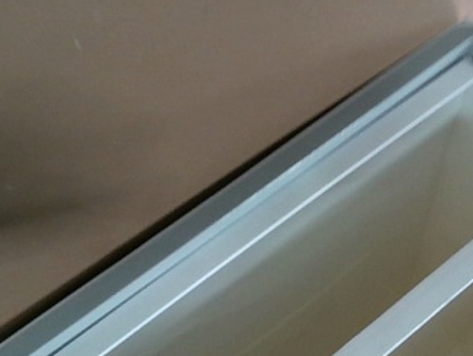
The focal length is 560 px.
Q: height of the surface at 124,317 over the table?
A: 2.4 centimeters
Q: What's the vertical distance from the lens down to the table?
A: 11.7 centimeters
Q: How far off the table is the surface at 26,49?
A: 0.0 centimeters
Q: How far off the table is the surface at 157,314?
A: 3.0 centimeters
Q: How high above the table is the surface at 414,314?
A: 8.9 centimeters
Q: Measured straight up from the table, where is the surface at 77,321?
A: 1.7 centimeters
